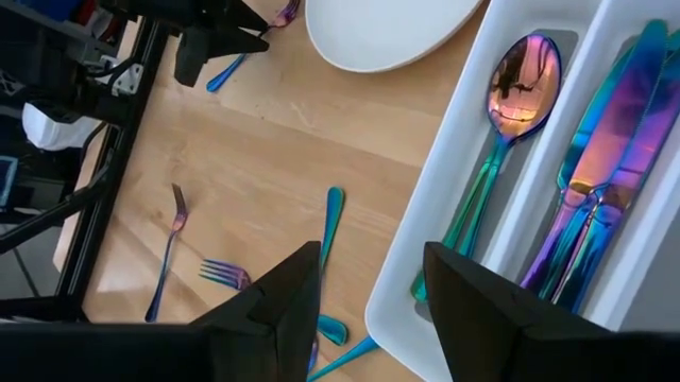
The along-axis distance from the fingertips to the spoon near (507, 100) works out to 14.6 centimetres.
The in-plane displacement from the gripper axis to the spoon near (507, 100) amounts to 10.3 centimetres right and 3.3 centimetres up.
